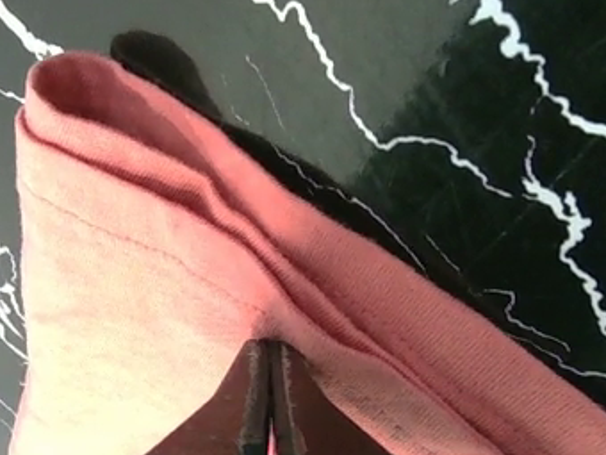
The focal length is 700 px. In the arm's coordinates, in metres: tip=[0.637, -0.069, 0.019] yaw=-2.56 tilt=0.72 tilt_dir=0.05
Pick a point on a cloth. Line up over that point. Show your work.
Cloth: at (170, 256)
Going straight down, the gripper lands at: (283, 347)
Offset right in the picture ≈ -0.021 m
Offset up in the picture ≈ 0.021 m
Picture right, in the arm's axes = (cos(yaw), sin(yaw)) = (cos(-2.56), sin(-2.56)) = (-0.836, -0.549)
Picture up, in the arm's axes = (-sin(yaw), cos(yaw)) = (0.549, -0.836)
Move = offset right × picture right + offset up × picture up = -0.021 × (-0.836, -0.549) + 0.021 × (0.549, -0.836) = (0.029, -0.006) m
Goal = tip + move = (0.637, -0.069) + (0.029, -0.006) = (0.666, -0.075) m
Distance to move = √(0.029² + (-0.006)²) = 0.030 m
Already lined up (within 0.02 m)? 0.030 ≥ 0.02, so no
